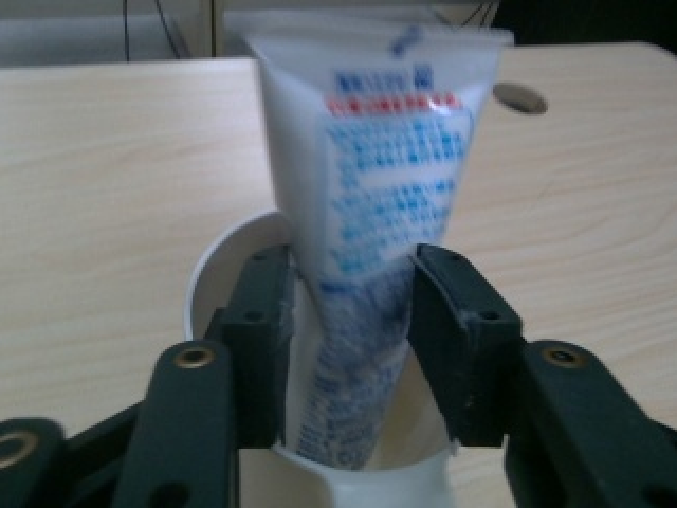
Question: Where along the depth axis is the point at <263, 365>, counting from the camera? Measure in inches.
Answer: 2.9

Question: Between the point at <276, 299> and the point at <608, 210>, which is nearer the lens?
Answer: point at <276, 299>

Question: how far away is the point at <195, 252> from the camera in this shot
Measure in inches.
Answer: 9.2

